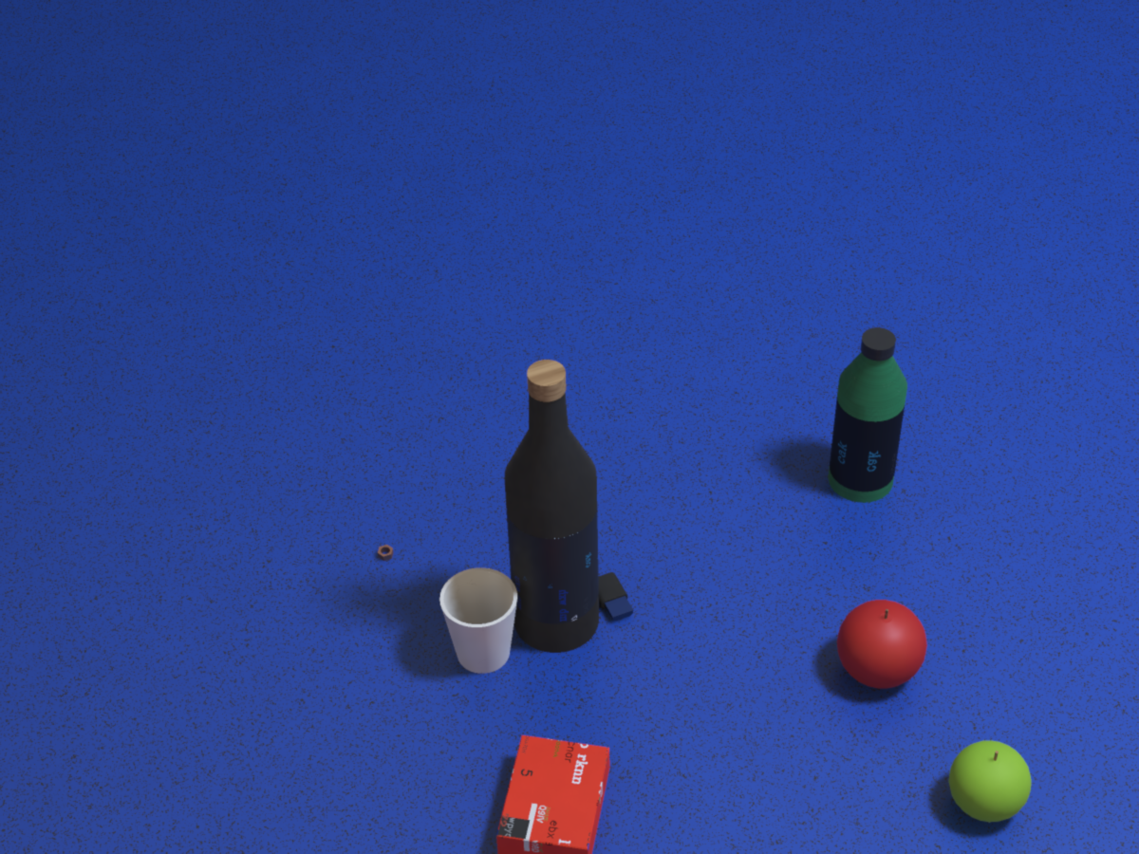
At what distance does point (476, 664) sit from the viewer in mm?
1602

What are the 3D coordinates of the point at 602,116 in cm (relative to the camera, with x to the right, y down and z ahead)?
(3.9, -36.8, 219.5)

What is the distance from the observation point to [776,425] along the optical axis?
1.821 m

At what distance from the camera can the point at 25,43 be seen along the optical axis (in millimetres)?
2332

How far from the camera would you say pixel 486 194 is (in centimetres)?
209.2

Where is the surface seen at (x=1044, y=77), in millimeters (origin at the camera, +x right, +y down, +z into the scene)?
(571, -421, 2232)

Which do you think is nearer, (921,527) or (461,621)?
(461,621)

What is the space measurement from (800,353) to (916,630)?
42.0 centimetres

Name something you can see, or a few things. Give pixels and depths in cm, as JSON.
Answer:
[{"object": "cup", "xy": [480, 606], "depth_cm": 162.2}, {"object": "bottle", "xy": [552, 522], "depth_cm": 150.7}]

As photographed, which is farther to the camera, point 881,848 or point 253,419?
point 253,419

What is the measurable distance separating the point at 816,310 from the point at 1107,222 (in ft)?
1.176

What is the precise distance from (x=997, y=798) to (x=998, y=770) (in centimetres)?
2.1

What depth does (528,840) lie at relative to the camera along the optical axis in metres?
1.457

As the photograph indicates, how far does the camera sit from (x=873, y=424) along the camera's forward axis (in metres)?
1.673

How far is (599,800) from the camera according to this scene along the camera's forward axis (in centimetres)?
148.9

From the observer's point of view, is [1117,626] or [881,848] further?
[1117,626]

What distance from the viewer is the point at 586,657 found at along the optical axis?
162.3cm

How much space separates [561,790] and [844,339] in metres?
0.637
